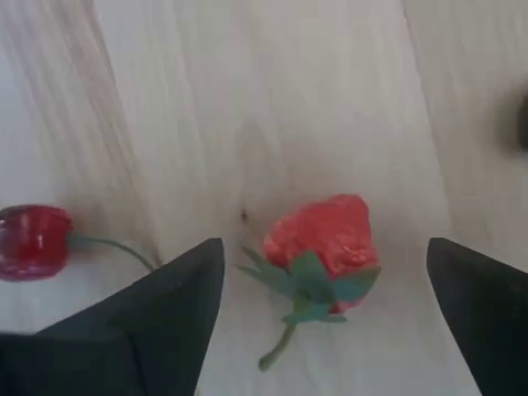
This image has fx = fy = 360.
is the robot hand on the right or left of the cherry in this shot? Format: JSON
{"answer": "right"}
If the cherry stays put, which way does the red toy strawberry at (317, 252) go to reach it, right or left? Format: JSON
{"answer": "left"}
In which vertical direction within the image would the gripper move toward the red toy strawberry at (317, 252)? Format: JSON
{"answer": "up"}
